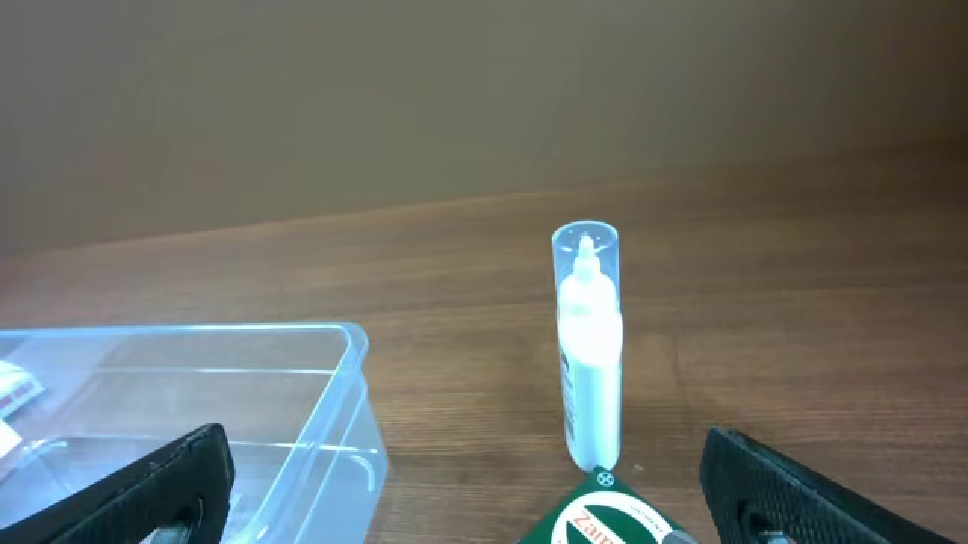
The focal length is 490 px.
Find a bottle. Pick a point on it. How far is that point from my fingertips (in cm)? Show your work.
Where the fingertips would meet: at (478, 450), depth ≈ 9.5 cm
Bottle: at (593, 333), depth ≈ 21.5 cm
Forward = object depth - fingertip depth = 21.5 - 9.5 = 12.0 cm
Right of the fingertips ≈ 5.0 cm
Down from the fingertips ≈ -0.7 cm
Distance = √(forward² + right² + down²) = √(12.0² + 5.0² + (-0.7)²) = 13.0 cm
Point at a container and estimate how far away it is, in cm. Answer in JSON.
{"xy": [139, 383], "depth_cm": 31.5}
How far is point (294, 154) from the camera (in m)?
0.602
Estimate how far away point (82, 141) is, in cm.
61.5
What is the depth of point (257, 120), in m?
0.582
